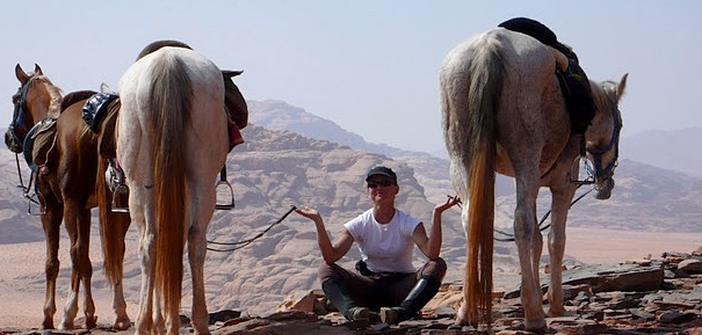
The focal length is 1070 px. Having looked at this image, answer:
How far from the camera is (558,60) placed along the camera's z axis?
814 cm

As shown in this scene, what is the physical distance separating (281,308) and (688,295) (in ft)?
15.5

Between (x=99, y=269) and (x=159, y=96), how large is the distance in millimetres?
54625

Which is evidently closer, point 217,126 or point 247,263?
point 217,126

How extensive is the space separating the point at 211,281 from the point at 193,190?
53216 millimetres

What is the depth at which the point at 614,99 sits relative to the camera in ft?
31.3

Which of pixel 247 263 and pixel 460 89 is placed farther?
pixel 247 263

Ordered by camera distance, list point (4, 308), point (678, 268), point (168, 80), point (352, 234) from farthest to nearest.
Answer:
point (4, 308)
point (678, 268)
point (352, 234)
point (168, 80)

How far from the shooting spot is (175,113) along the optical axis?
24.1 ft

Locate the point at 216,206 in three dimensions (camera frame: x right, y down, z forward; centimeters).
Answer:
(-104, 30, 823)

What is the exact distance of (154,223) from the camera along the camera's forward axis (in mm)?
7516

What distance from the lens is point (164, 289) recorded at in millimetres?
7230

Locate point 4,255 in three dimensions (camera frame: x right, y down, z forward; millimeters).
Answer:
(-22643, 5756, 69691)

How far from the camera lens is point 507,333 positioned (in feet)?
25.1

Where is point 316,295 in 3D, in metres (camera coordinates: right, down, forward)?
(-0.37, 1.37, 11.44)

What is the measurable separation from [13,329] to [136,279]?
4854 cm

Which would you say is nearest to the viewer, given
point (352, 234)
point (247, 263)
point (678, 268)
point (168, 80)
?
point (168, 80)

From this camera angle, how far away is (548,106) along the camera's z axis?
791 cm

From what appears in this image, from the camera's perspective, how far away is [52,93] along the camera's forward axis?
10675 millimetres

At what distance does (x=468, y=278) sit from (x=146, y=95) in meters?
2.58

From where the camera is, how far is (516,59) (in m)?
7.66

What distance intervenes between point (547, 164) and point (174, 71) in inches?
116

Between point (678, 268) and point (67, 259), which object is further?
point (67, 259)
